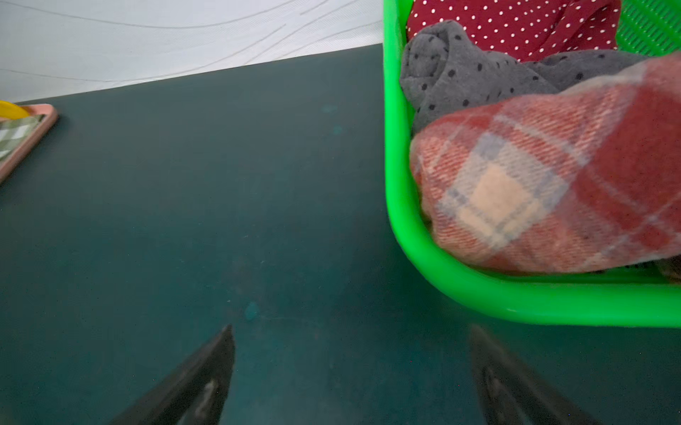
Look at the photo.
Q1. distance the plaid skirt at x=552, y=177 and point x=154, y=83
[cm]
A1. 61.3

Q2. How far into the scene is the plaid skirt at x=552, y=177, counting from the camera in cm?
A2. 11.1

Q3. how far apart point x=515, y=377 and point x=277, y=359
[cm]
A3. 19.1

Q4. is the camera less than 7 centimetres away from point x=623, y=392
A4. no

